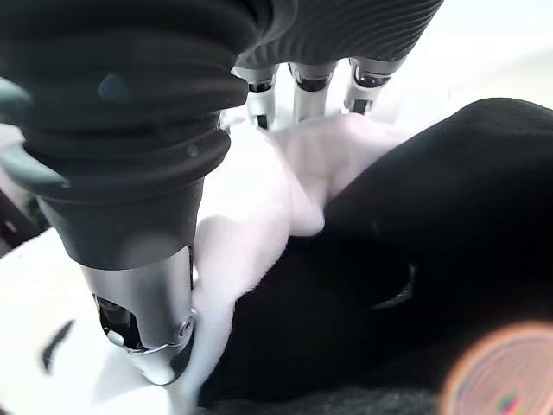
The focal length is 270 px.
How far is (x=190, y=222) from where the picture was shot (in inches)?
2.47

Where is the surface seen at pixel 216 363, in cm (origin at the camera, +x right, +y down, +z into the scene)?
(-1.4, 4.4, 8.4)

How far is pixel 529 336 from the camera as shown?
0.086 metres

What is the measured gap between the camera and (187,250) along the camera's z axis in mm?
65

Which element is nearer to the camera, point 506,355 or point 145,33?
point 145,33

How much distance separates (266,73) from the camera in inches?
4.37

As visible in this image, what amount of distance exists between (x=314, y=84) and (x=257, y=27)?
0.253 ft

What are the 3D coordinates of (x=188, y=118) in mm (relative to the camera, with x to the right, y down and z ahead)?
(-14, -19, 51)

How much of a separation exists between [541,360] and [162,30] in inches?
5.07

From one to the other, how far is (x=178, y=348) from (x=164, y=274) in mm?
26

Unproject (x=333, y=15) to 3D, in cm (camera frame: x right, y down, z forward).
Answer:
(1.8, -5.3, 7.1)

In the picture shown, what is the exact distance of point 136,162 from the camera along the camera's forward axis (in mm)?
49

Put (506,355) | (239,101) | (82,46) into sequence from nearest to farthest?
(82,46), (239,101), (506,355)

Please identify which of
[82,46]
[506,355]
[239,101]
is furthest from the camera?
[506,355]

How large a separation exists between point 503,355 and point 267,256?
0.266 feet

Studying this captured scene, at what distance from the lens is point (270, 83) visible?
121mm

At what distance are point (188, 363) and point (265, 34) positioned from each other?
0.090 meters

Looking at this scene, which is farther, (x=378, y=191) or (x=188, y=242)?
(x=378, y=191)

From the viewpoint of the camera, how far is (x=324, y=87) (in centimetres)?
13.1

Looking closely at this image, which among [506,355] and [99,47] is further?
[506,355]

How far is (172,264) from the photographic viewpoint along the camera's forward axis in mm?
63

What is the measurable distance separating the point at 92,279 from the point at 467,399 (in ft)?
0.358

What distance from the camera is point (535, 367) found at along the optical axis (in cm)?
8.1
